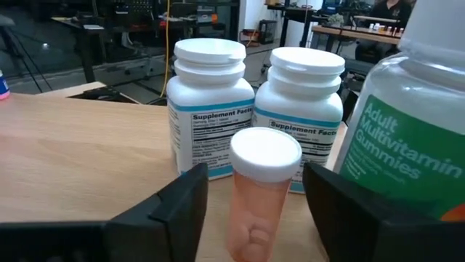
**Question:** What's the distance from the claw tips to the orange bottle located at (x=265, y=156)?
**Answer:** 0.032 meters.

